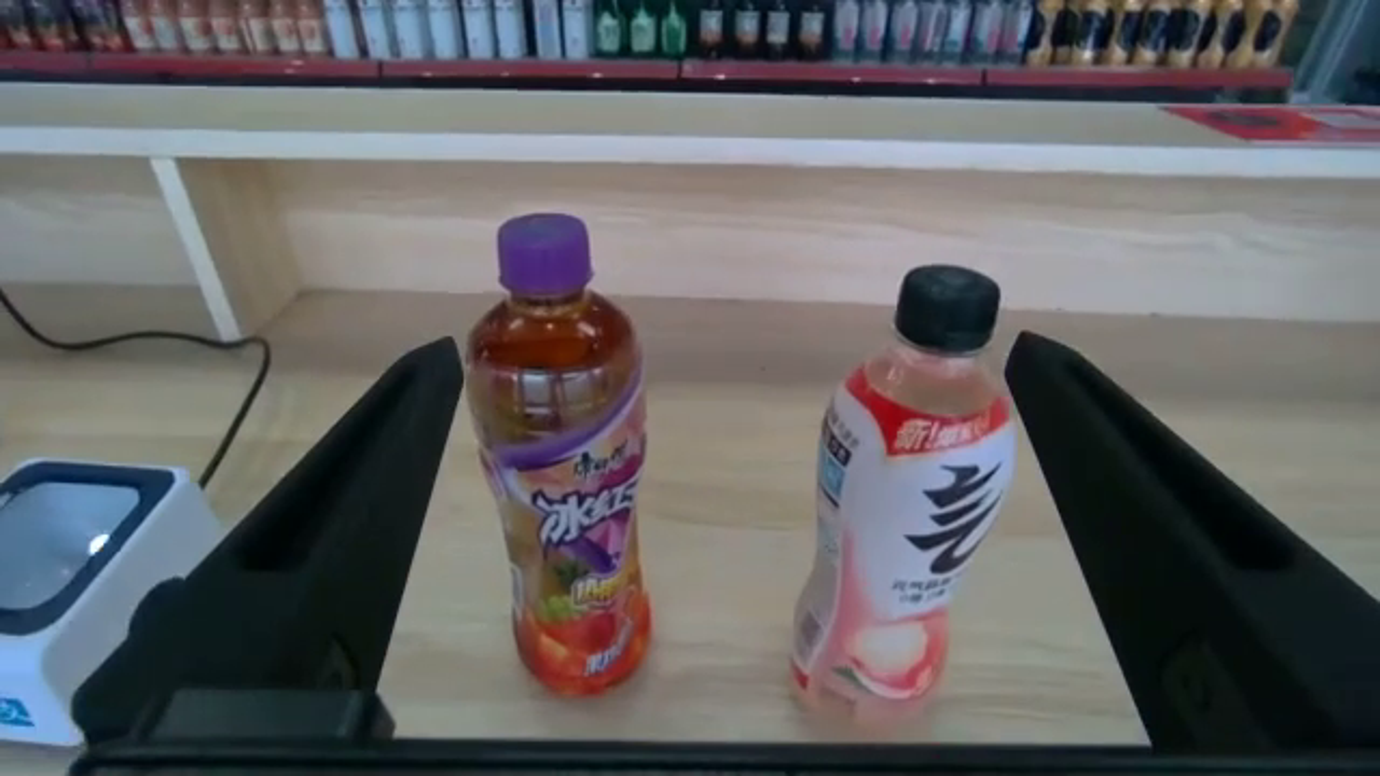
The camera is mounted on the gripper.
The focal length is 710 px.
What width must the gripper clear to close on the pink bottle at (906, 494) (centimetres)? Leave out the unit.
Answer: 6.2
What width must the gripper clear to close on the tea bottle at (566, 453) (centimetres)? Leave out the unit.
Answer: 5.7
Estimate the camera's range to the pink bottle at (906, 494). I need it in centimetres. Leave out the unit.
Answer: 23.3
